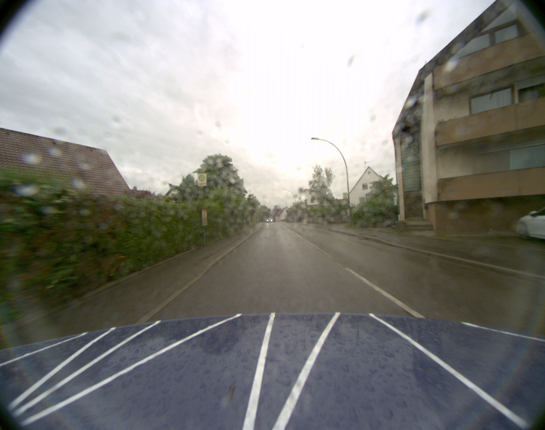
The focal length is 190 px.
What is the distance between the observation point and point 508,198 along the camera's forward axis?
315 inches

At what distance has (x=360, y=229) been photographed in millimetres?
17162

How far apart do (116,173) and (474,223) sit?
2532 cm

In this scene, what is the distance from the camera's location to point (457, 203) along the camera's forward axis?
29.1 ft

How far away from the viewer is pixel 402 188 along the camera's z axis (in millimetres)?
15212

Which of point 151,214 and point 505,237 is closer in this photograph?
point 151,214

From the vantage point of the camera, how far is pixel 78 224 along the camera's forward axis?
138 inches

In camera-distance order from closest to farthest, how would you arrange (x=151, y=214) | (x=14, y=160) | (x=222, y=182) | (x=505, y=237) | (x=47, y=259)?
(x=47, y=259) < (x=151, y=214) < (x=505, y=237) < (x=14, y=160) < (x=222, y=182)

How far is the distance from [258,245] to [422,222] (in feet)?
39.6

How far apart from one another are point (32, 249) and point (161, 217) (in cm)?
327

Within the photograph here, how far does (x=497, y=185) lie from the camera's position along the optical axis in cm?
817

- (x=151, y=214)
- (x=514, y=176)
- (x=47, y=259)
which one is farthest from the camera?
(x=514, y=176)

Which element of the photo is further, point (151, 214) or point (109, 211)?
point (151, 214)

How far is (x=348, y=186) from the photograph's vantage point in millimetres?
20585

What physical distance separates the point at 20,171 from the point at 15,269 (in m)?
15.9

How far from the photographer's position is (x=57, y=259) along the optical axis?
3814 millimetres

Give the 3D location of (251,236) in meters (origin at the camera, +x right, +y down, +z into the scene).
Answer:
(-1.83, 1.60, 15.55)

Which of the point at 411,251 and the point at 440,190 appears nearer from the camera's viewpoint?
the point at 411,251

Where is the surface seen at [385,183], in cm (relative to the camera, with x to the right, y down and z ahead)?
(1328, -404, 2281)

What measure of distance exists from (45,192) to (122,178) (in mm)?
17063

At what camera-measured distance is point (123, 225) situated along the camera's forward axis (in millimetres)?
4558

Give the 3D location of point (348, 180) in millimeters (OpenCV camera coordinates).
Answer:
(8045, -3997, 20641)

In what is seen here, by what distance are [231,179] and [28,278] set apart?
88.4ft
